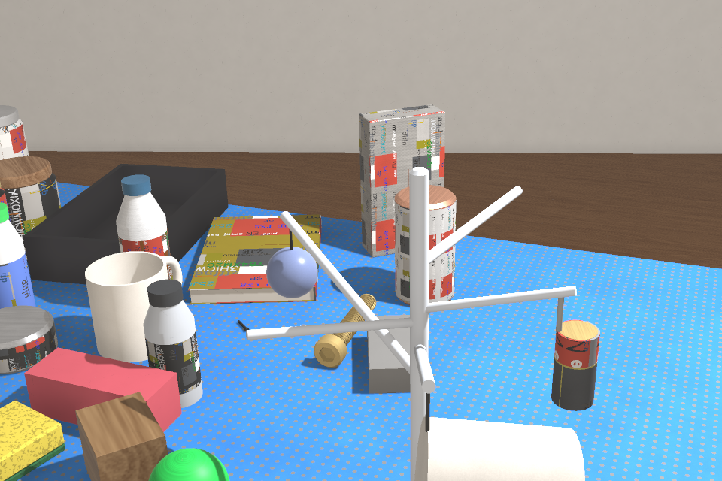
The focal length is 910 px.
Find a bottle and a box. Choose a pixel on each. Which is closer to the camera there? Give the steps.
Bottle: at (173, 338), depth ≈ 80.3 cm
Box: at (392, 163), depth ≈ 107.4 cm
Depths: 80.3 < 107.4
Closer: bottle
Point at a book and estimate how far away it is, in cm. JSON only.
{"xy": [247, 259], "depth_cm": 107.5}
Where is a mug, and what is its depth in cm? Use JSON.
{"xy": [125, 301], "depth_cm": 87.9}
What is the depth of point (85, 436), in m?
0.709
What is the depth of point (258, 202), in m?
3.356
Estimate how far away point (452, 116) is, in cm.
374.7
